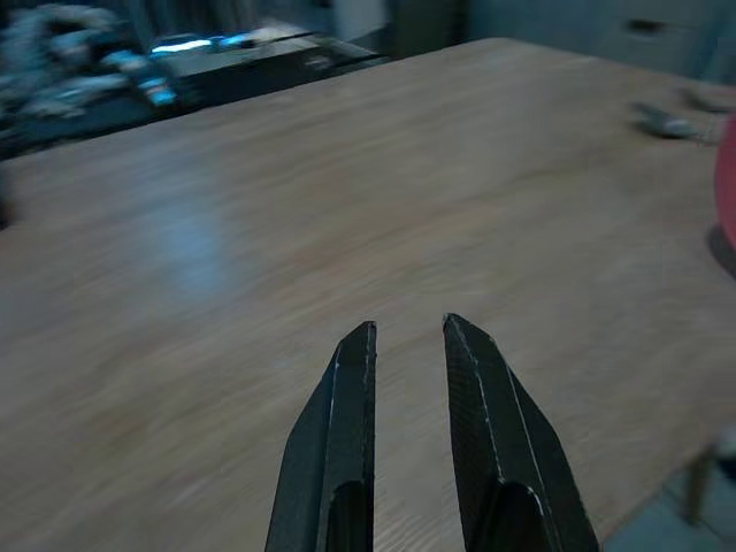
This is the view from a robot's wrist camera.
[INFO] distance camera to the bare tabletop at pixel (346,207): 437 millimetres
[INFO] sensor-to-spot at pixel (243,213) distance: 443 millimetres
[INFO] the spot at pixel (309,419) depth: 79 millimetres
[INFO] the spot at pixel (577,261) z distance from camera: 354 millimetres
[INFO] the spot at pixel (71,462) camera depth: 255 millimetres
[INFO] depth reading for the spot at pixel (683,422): 246 millimetres
